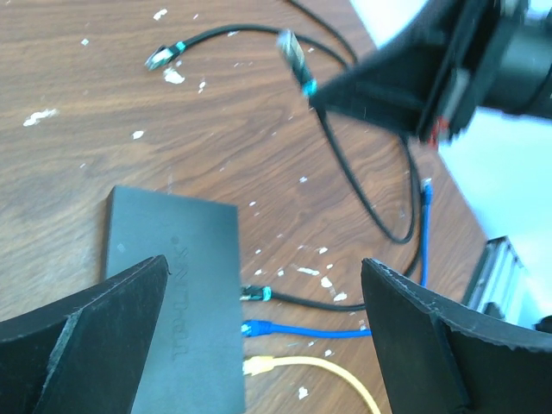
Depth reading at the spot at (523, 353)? approx. 5.1 cm
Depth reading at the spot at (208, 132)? approx. 32.9 cm
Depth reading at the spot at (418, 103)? approx. 22.0 cm
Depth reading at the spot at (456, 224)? approx. 59.1 cm
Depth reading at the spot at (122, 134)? approx. 27.5 cm
